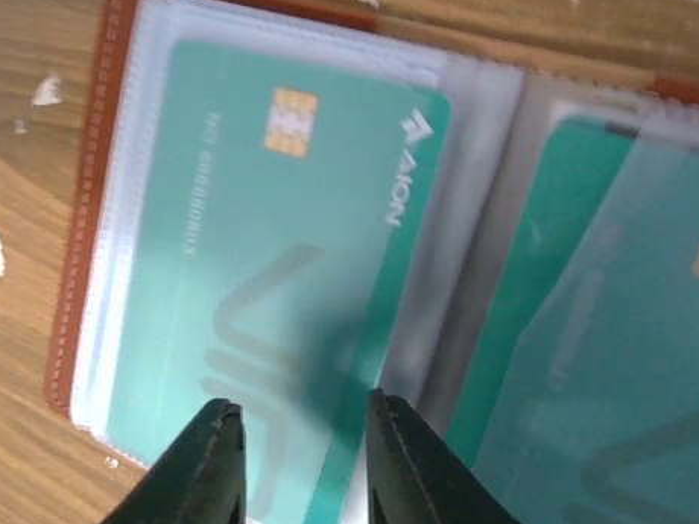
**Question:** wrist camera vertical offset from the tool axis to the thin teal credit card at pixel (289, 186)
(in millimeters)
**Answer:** 32 up

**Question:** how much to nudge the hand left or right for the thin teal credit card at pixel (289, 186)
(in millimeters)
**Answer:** 3 left

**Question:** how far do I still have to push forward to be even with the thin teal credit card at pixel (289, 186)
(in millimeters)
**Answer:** 26

